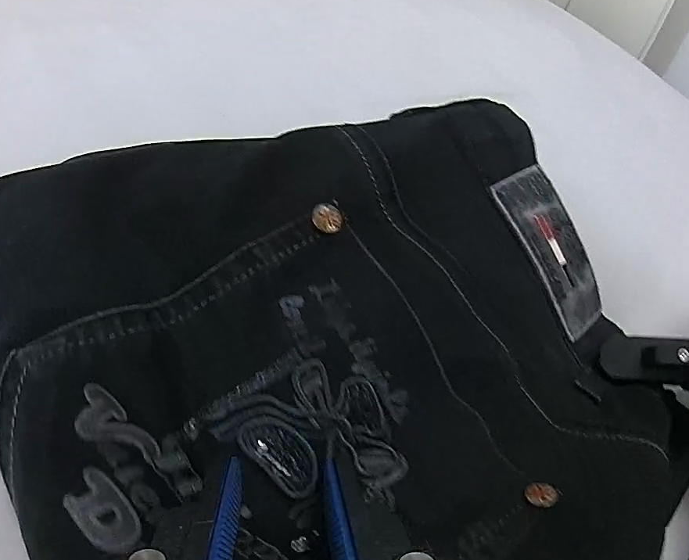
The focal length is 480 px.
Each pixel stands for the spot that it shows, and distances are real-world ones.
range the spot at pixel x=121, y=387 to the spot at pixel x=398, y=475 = 3.2 in
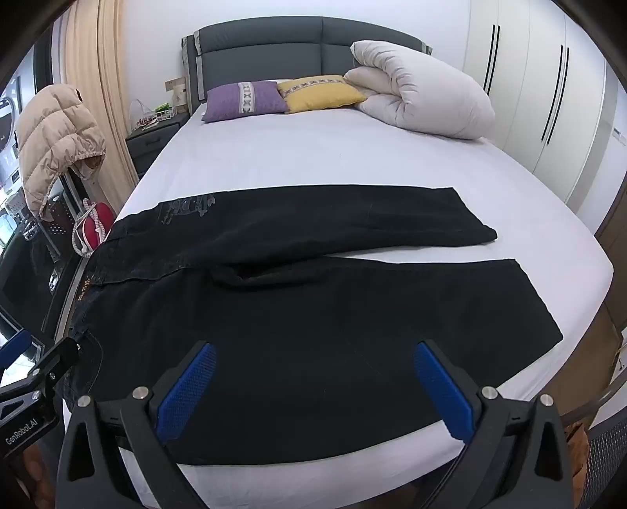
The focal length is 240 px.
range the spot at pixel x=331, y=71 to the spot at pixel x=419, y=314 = 75.7 in
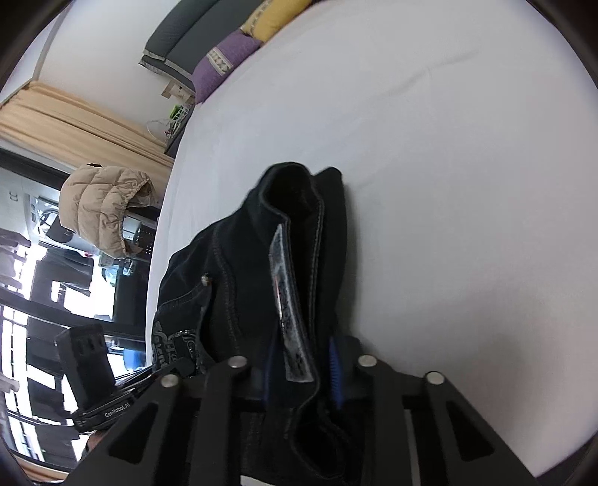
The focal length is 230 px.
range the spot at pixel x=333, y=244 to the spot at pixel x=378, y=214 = 1.5 in
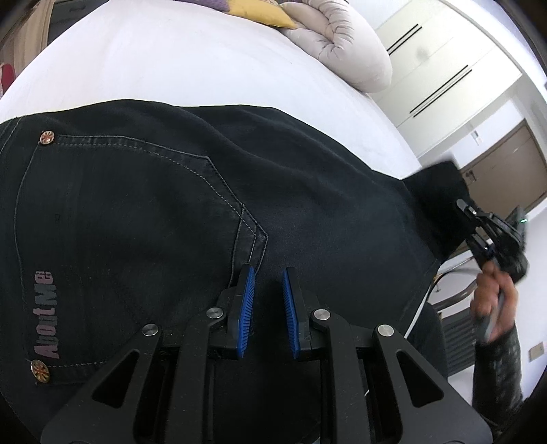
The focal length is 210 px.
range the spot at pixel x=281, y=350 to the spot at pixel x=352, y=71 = 51.2 in
